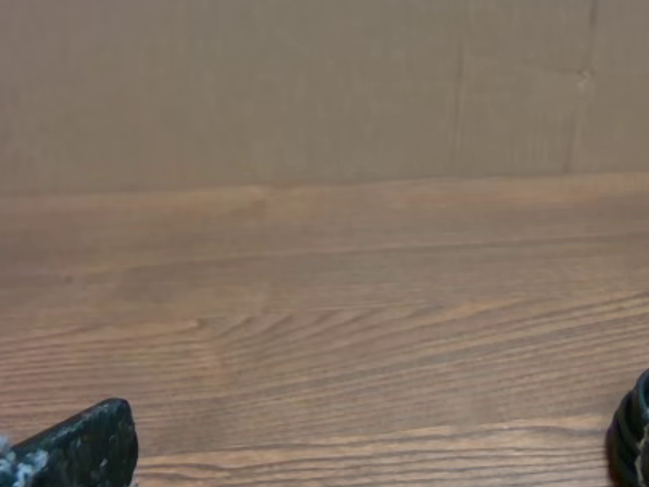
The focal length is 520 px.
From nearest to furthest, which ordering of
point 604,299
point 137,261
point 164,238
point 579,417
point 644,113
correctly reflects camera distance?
point 579,417 < point 604,299 < point 137,261 < point 164,238 < point 644,113

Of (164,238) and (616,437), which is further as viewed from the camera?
(164,238)

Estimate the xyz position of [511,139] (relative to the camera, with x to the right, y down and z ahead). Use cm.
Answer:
(22.5, -12.5, 60.3)

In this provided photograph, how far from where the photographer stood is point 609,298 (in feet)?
1.289

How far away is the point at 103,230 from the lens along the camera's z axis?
54.8 centimetres

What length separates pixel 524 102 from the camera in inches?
22.92

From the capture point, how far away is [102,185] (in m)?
0.635

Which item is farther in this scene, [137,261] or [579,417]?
[137,261]

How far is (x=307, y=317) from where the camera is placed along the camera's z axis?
1.320 ft

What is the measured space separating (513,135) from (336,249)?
277 millimetres

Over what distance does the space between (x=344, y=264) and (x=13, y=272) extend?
28.6 cm

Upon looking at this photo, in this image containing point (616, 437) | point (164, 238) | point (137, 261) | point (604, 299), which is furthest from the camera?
point (164, 238)

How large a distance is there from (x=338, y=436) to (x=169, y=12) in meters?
0.450

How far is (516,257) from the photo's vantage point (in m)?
0.453

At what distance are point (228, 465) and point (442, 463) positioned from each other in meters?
0.117

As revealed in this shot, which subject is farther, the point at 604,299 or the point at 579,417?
the point at 604,299

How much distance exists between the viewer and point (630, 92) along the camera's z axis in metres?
0.574

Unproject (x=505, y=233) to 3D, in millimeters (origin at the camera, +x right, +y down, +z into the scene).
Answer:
(177, -9, 493)

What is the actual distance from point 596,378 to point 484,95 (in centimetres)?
36.5

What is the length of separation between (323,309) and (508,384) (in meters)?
0.151

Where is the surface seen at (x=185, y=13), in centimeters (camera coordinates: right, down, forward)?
(-13.7, -23.0, 54.6)

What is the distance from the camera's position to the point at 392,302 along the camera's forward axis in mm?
409

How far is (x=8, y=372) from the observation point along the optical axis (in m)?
0.374
